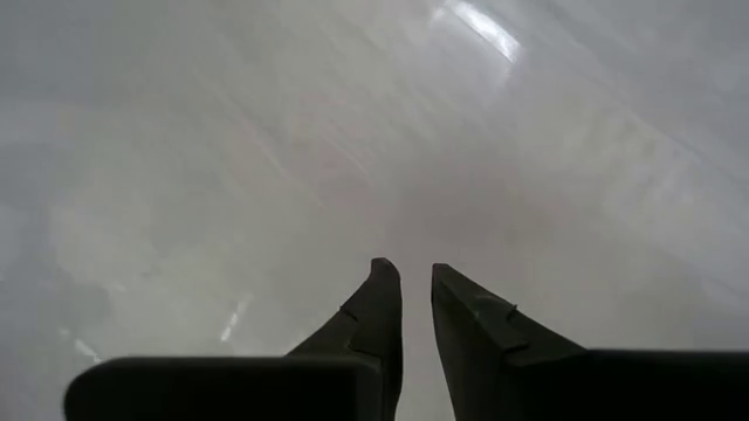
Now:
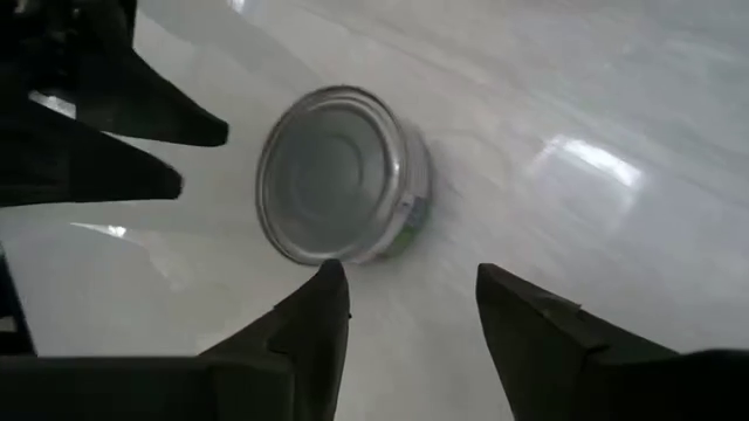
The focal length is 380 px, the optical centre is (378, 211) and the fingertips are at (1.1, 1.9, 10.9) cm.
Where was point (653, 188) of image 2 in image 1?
[528, 62]
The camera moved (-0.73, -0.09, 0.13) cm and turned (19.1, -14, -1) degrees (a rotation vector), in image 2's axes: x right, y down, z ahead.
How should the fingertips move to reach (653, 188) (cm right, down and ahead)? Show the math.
In image 1: (528, 62)
Lens distortion: small, but the shift is too small to rely on once the turn is undone
Depth ≈ 13.5 cm
Right of the camera = (x - centre x) · depth / focal length = (653 - 378) · 13.5 / 380 = 9.8 cm
Down from the camera = (y - centre y) · depth / focal length = (188 - 211) · 13.5 / 380 = -0.8 cm
From the fingertips = (right, down, depth) - fingertips = (9.8, -0.8, 13.5) - (1.1, 1.9, 10.9) = (8.7, -2.7, 2.6) cm
Would closing now pinch that exact spot? no
